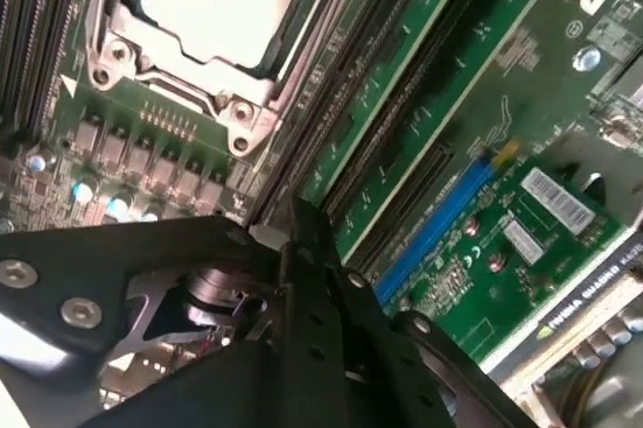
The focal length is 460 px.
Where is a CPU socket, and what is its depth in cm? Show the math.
Pixel: (224, 41)
Endpoints: (89, 64), (309, 64)
Apparent span = 309 − 89 = 220 px
Physical span ≈ 7.8 cm
Depth = focal length × physical span ÷ apparent span = 460 × 7.8 ÷ 220 = 16.3 cm
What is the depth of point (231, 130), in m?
0.17
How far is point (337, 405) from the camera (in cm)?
7.5
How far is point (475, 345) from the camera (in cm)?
14.3
